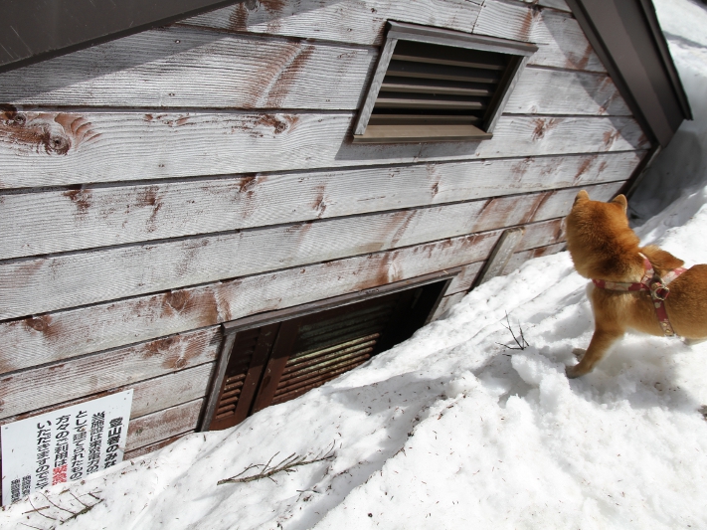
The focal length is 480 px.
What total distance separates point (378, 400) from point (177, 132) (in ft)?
5.71

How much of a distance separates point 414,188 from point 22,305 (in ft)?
6.23

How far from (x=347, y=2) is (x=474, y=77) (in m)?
0.91

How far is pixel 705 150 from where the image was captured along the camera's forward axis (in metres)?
4.46

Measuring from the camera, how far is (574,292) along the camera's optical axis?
3.62 m

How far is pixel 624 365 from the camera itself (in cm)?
250

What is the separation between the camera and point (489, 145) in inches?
110

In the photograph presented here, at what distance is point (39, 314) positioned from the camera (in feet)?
6.36

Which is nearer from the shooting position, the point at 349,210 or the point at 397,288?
the point at 349,210

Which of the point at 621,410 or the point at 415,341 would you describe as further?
the point at 415,341

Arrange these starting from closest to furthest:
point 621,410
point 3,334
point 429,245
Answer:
point 3,334 < point 621,410 < point 429,245

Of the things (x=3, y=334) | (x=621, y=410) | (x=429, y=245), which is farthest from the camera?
(x=429, y=245)

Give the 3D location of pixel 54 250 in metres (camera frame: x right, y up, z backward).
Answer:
(-1.11, 0.06, -1.79)

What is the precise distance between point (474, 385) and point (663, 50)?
2.45 metres

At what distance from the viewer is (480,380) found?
2.50m

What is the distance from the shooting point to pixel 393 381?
9.47 feet

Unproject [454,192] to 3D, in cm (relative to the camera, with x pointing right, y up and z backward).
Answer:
(61, 43, -290)

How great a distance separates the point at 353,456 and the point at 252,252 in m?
1.08

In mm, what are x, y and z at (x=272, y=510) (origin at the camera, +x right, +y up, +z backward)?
(-355, -1083, -2135)

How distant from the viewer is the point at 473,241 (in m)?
3.41

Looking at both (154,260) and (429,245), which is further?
(429,245)

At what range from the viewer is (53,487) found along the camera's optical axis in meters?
2.71

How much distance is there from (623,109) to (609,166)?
494 mm
